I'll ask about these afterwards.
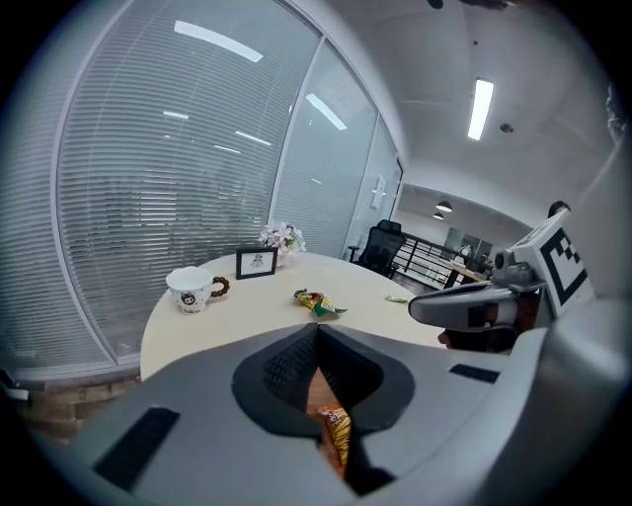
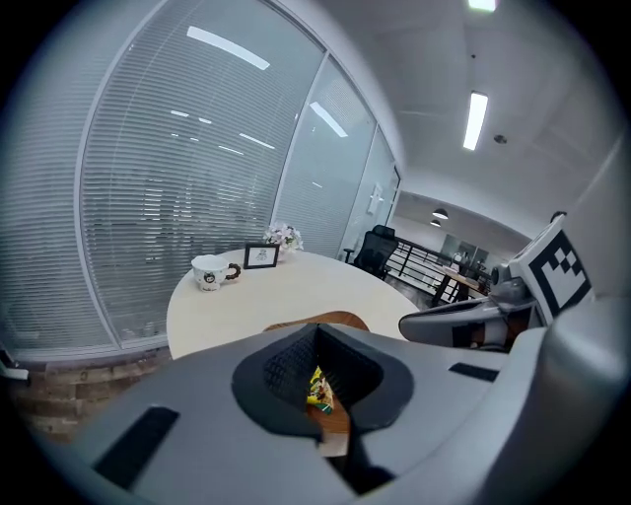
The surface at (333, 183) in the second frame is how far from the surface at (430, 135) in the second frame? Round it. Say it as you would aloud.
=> two hundred seventy-eight centimetres
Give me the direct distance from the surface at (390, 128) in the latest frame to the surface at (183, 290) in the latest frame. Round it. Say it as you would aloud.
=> two hundred eighty-five centimetres
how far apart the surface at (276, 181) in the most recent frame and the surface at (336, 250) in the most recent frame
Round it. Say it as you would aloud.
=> one hundred fifteen centimetres
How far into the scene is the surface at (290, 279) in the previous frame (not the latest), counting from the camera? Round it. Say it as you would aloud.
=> fifty-six centimetres
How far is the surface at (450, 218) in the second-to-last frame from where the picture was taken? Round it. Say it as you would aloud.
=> two hundred ninety-five centimetres
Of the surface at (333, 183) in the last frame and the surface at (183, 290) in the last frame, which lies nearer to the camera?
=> the surface at (183, 290) in the last frame
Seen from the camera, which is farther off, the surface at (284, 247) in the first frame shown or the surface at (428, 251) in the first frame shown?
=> the surface at (428, 251) in the first frame shown
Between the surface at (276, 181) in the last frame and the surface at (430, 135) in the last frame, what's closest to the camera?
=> the surface at (276, 181) in the last frame
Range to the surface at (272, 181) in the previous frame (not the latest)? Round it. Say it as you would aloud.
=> eighty-one centimetres
